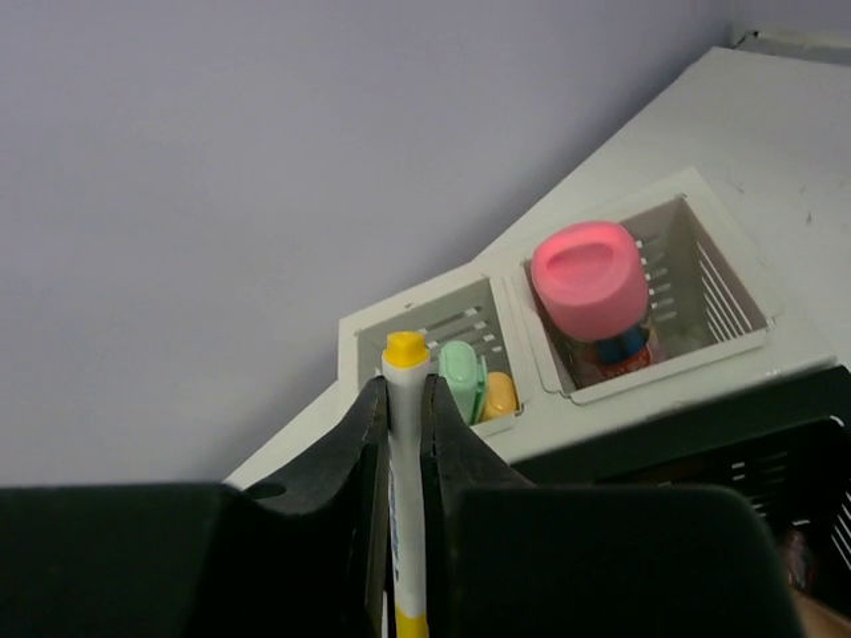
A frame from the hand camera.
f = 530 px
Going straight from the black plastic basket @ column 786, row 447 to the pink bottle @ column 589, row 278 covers 8 cm.
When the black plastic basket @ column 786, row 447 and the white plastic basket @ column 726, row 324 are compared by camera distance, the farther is the white plastic basket.
